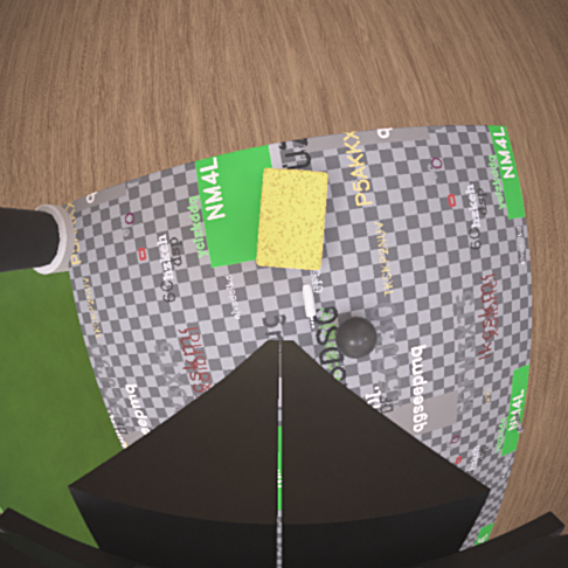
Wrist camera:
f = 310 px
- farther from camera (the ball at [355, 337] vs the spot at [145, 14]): The spot at [145, 14]
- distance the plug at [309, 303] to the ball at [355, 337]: 5.9 centimetres
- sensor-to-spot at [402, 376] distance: 32.1 centimetres
